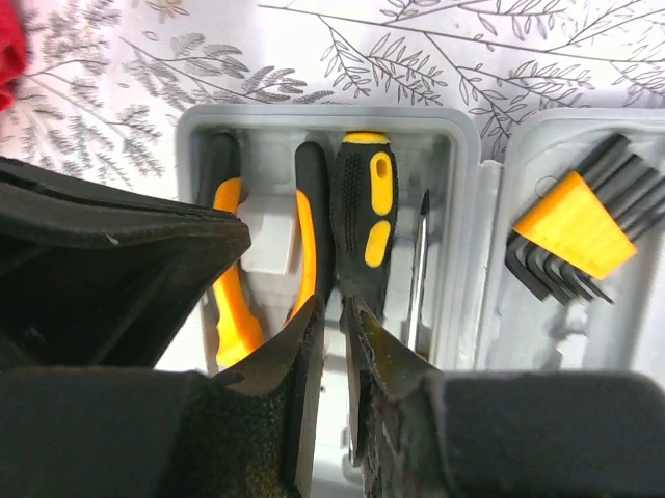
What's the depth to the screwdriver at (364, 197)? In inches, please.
5.9 in.
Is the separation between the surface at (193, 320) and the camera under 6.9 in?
No.
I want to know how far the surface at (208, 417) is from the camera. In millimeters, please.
33 mm.
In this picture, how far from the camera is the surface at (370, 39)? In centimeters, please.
15.9 cm.
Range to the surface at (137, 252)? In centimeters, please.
11.2 cm.
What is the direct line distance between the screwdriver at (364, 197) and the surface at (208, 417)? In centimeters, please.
12.4 cm.
